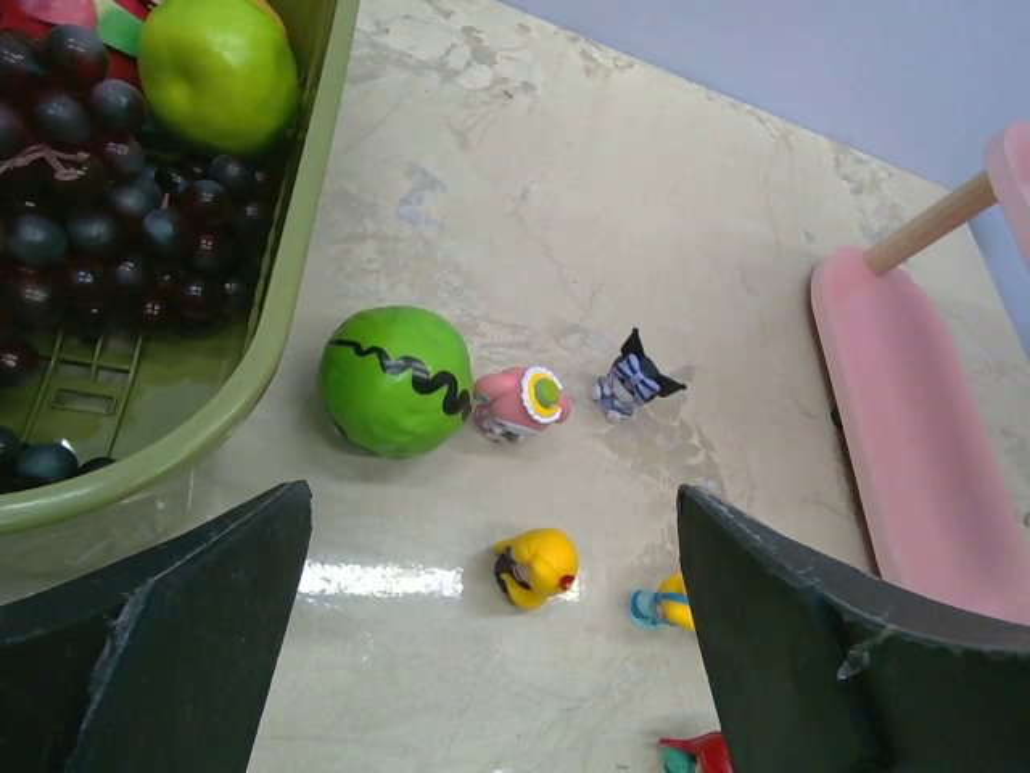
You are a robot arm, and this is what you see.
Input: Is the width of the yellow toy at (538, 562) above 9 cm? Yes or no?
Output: No.
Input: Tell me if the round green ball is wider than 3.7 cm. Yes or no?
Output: Yes.
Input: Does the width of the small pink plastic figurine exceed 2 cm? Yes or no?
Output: Yes.
